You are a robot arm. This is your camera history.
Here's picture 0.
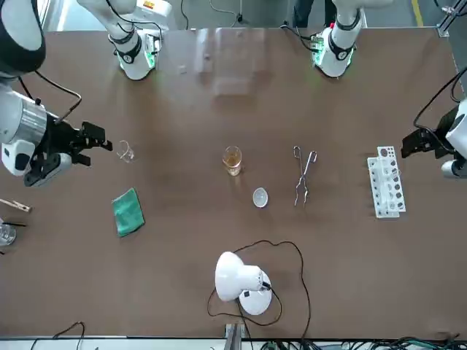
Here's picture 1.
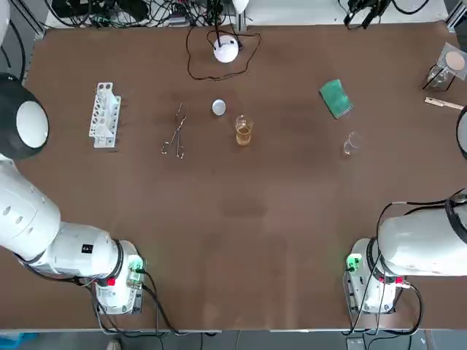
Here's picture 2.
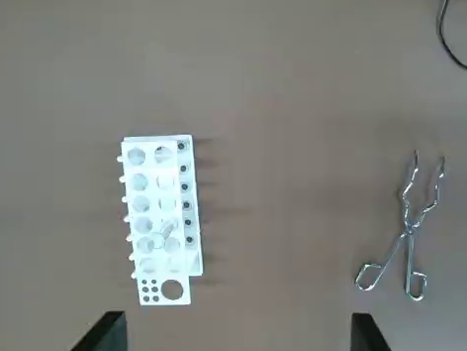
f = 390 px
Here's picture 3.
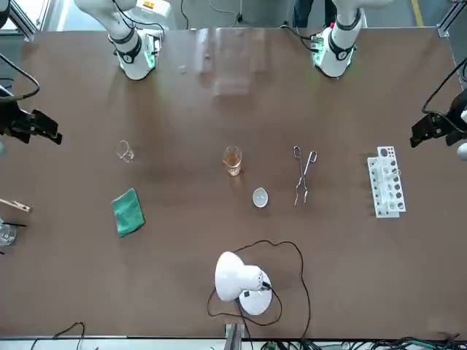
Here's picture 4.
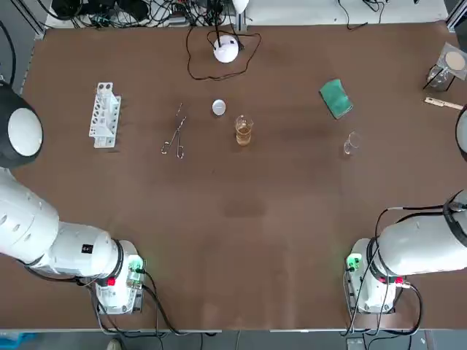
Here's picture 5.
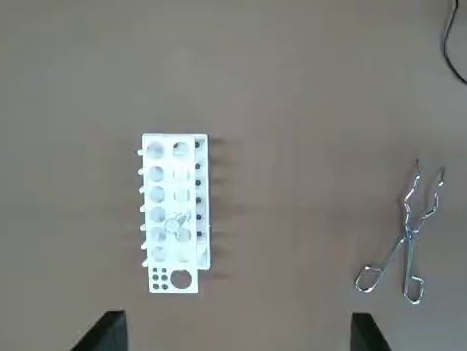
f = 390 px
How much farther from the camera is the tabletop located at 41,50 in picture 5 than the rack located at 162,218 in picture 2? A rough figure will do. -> 0.12 m.
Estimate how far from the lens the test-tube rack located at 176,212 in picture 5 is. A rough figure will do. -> 0.53 m.
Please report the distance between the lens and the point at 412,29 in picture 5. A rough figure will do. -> 0.55 m.
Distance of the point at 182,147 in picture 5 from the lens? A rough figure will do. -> 0.54 m.
